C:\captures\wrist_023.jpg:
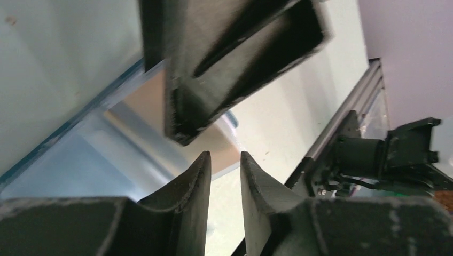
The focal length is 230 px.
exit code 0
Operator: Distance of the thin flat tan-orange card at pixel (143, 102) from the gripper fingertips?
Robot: about 6.7 cm
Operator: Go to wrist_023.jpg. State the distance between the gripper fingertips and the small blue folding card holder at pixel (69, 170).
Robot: about 9.2 cm
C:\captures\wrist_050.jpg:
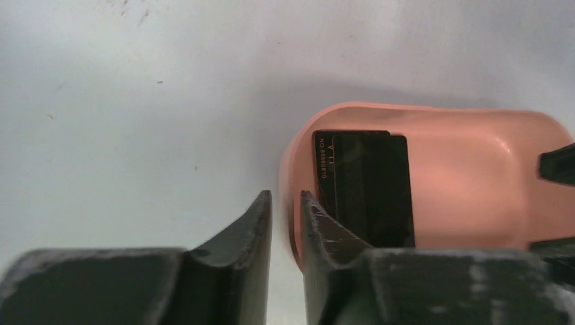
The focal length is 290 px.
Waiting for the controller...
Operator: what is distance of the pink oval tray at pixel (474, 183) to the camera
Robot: about 20.9 cm
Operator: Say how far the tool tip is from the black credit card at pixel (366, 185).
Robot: about 6.2 cm
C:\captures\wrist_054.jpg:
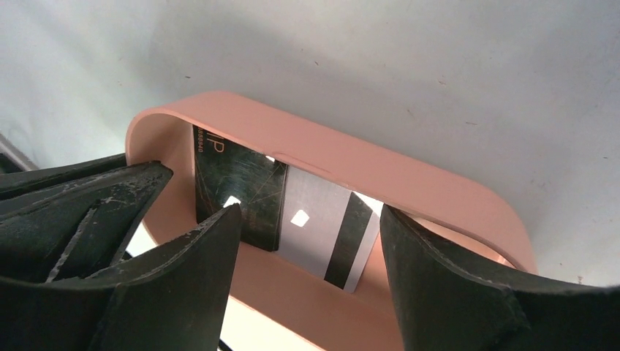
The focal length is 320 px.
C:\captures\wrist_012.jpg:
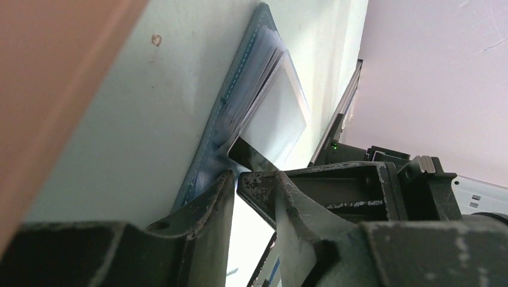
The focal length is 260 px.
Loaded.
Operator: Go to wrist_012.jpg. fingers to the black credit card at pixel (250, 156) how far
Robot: about 1.1 cm
